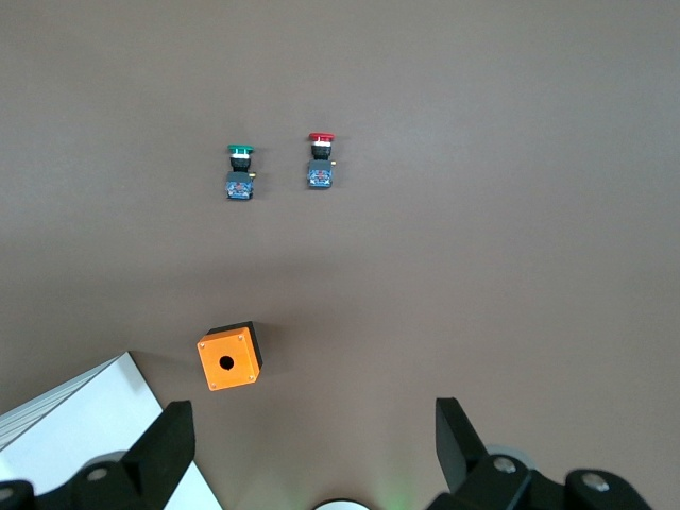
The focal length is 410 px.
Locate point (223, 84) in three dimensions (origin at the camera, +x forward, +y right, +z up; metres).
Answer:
(0.607, -0.176, 0.256)

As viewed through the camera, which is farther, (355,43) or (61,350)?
(61,350)

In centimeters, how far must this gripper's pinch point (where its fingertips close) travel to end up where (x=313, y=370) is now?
53.5

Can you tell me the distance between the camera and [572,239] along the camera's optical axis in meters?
0.647

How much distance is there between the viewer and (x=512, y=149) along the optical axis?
24.58 inches

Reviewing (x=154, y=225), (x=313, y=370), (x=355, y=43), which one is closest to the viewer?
(x=355, y=43)

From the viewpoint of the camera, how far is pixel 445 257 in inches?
25.64

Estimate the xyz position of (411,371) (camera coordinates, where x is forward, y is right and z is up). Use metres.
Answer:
(0.683, 0.115, -0.191)

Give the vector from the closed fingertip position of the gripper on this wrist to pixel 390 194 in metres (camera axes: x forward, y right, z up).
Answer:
(0.471, 0.085, 0.155)

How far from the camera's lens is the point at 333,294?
2.166ft

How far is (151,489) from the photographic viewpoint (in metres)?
0.117

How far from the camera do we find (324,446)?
70.5cm

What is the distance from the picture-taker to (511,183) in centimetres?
63.3

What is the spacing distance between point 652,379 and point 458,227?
427 mm

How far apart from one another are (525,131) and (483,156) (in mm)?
72

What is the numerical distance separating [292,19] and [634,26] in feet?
1.636

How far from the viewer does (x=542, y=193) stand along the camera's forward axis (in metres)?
0.635

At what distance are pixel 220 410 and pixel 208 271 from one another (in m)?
0.240

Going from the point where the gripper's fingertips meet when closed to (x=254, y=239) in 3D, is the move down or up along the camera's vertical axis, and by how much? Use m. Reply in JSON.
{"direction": "up", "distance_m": 0.087}

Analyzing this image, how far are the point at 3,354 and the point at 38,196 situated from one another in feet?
0.893

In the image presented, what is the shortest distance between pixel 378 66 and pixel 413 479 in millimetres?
685

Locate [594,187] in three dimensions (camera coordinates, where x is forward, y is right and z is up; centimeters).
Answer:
(63.4, 39.2, 10.8)

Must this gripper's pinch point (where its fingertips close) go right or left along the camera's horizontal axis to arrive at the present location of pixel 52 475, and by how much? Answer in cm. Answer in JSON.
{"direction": "left", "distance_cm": 30.4}

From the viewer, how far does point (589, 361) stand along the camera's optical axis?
2.233ft

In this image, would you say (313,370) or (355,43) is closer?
(355,43)

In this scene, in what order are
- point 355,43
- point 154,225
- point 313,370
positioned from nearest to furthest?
point 355,43
point 154,225
point 313,370
